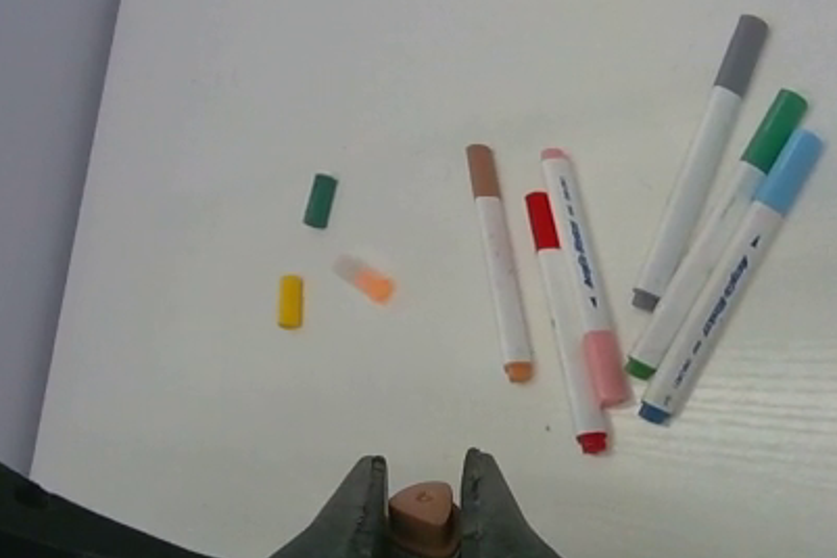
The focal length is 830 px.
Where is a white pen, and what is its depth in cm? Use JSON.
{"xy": [675, 379], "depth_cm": 31.7}
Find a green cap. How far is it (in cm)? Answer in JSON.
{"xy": [785, 111], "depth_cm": 30.6}
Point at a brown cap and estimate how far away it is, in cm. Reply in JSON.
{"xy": [424, 529], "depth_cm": 12.2}
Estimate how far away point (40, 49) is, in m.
0.691
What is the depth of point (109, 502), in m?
0.587
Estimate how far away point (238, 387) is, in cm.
51.0
